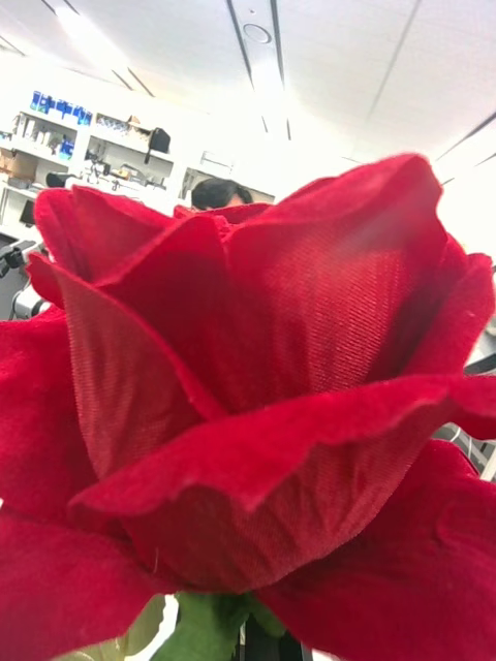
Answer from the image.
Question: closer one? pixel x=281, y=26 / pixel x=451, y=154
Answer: pixel x=281, y=26

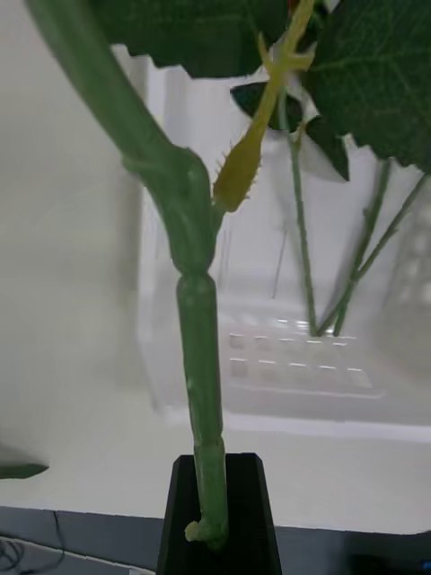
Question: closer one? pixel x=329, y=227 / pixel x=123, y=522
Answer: pixel x=329, y=227

